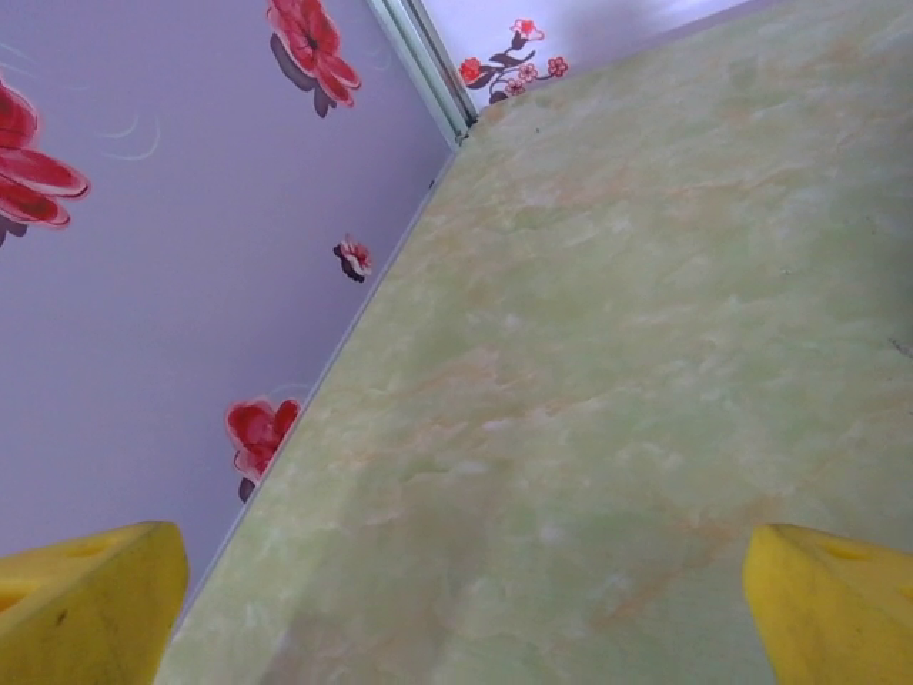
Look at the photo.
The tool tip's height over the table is 12 cm.
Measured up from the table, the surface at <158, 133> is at 16 cm.
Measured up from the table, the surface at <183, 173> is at 14 cm.
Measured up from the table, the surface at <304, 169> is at 7 cm.
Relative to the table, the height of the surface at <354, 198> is 2 cm.
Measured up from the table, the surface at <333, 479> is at 0 cm.
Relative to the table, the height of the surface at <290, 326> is 0 cm.
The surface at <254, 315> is 3 cm above the table.
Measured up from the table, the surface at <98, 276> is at 13 cm.
